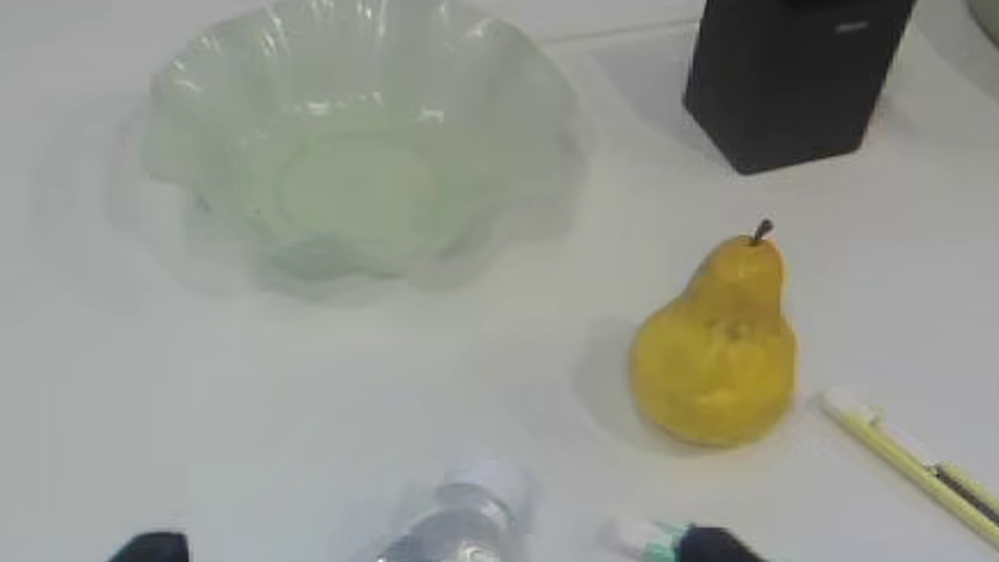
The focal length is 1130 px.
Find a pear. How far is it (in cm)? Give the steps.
Pixel: (712, 362)
Edges: (697, 267), (726, 445)
Size in the image = sqrt((726 - 697)^2 + (445 - 267)^2) = 180 px
Actual size ≈ 7.4 cm
Depth = focal length * actual size / size in the image = 1130 * 7.4 / 180 = 46.5 cm
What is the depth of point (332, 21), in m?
0.640
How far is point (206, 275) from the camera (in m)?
0.566
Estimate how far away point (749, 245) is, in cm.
45.5
